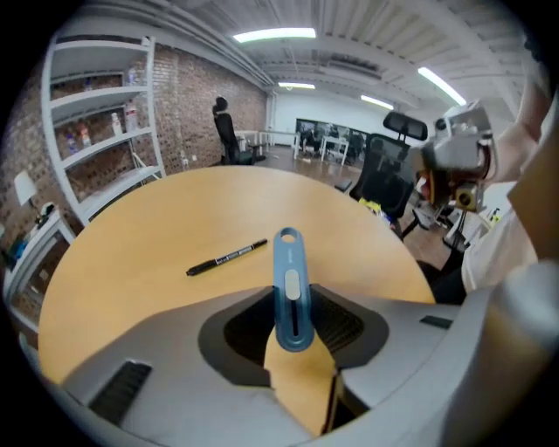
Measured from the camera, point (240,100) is 2.7 metres away.
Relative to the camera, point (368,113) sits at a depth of 3.2 metres.
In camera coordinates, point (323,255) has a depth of 0.2 metres.
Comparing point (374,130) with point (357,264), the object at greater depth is point (374,130).
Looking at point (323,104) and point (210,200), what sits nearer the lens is point (210,200).
